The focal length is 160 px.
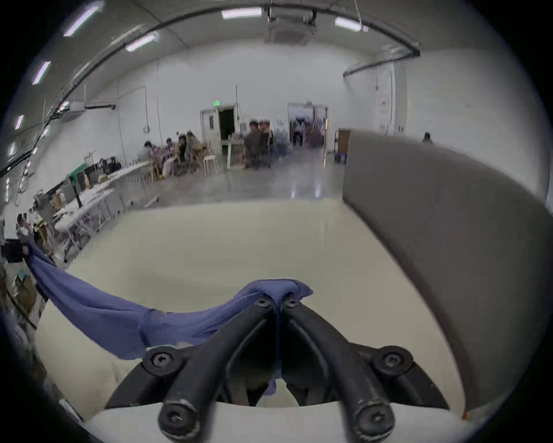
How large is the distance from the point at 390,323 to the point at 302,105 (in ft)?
23.489

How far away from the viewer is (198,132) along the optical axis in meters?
5.544

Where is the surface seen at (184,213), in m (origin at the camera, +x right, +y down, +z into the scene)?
(-0.635, -0.054, 1.013)

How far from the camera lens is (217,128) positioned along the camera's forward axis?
18.419 feet

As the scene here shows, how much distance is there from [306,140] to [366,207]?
6.454 m

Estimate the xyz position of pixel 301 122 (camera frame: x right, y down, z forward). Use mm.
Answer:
(1016, -4056, 5855)

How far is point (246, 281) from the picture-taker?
1.812 ft

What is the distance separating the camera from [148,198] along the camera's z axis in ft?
8.794

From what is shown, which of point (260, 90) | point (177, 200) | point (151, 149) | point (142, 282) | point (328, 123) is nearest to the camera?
point (142, 282)

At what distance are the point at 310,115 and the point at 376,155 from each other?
6510 millimetres

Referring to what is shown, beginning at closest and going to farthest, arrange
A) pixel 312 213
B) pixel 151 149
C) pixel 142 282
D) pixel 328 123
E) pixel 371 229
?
pixel 142 282, pixel 371 229, pixel 312 213, pixel 151 149, pixel 328 123

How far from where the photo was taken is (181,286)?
513 millimetres

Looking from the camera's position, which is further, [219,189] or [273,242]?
[219,189]

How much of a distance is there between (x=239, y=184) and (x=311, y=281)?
282.4cm

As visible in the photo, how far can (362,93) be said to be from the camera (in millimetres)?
5077

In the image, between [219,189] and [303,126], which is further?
[303,126]

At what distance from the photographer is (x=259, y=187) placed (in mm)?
2909

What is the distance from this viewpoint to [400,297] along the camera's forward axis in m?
0.428

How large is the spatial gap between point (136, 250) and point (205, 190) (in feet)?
7.813

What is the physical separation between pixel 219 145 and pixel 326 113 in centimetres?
462.7

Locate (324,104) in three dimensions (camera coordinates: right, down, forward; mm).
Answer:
(1964, -4809, 5463)

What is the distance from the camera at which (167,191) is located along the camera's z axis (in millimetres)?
2941

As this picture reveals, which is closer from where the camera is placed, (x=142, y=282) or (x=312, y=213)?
(x=142, y=282)
